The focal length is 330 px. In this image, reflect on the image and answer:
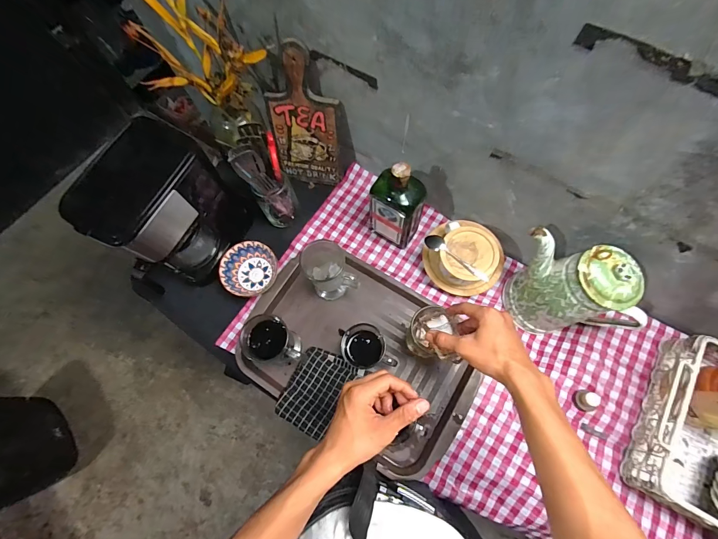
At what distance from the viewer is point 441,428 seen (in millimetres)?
583

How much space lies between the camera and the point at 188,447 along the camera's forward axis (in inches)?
46.88

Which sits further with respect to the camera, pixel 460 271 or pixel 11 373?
pixel 11 373

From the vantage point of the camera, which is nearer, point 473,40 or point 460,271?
point 473,40

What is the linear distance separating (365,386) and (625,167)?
40.3 cm

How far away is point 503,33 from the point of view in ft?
1.16

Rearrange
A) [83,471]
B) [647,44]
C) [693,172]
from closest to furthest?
[647,44] → [693,172] → [83,471]

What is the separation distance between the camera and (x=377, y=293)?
68.1 centimetres

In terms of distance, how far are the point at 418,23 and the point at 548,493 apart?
520mm

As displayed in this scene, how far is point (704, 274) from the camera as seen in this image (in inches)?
18.37

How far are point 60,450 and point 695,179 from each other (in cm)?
160.6

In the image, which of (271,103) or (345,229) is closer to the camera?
(271,103)

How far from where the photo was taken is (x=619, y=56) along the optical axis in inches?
12.38

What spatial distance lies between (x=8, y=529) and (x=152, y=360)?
614 mm

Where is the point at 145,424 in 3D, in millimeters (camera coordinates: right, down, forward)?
(-770, 558, 1203)

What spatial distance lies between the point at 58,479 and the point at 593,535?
4.993 ft

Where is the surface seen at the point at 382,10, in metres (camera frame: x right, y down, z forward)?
(0.029, -0.317, 0.408)

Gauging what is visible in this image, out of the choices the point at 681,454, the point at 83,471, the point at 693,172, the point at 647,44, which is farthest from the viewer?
the point at 83,471

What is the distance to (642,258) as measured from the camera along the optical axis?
49.6 cm

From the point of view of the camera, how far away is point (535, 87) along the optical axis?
1.262 feet

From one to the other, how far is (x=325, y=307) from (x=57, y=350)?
1.23 metres

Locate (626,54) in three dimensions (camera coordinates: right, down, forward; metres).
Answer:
(0.249, -0.200, 0.310)

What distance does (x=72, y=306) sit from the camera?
1325 millimetres
